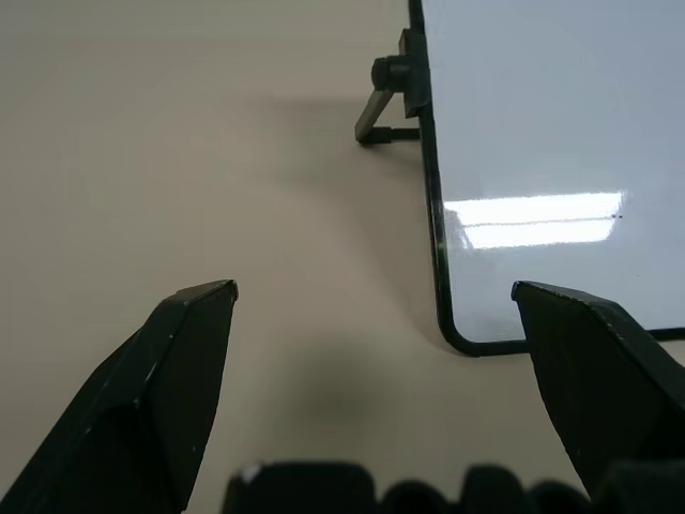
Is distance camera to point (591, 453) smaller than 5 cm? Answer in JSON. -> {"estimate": false}
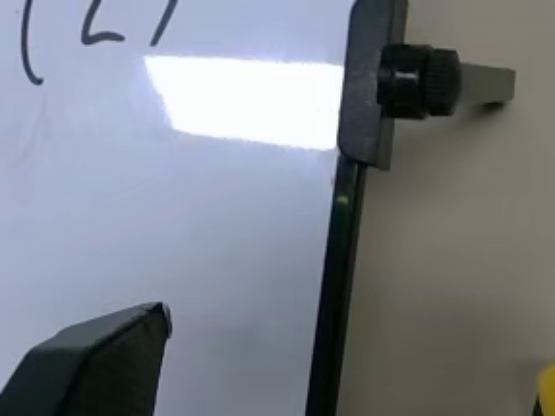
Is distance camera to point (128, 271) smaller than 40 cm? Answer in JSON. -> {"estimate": true}
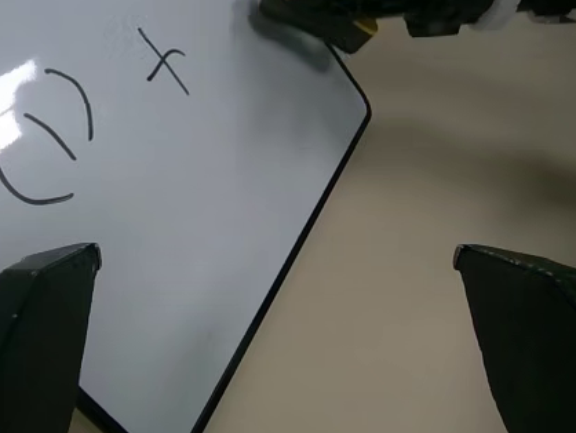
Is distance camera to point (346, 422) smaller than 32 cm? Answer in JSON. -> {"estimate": true}
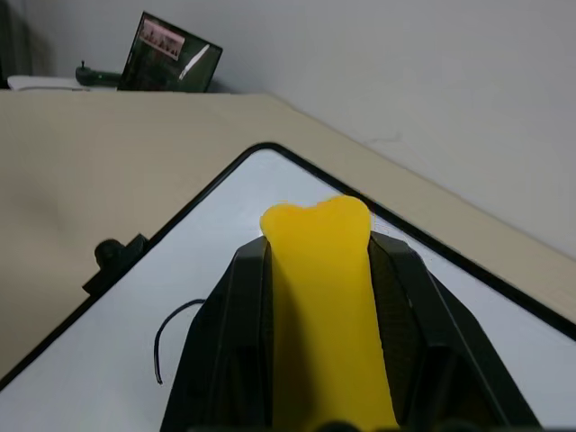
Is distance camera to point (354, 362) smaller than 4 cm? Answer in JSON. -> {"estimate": false}
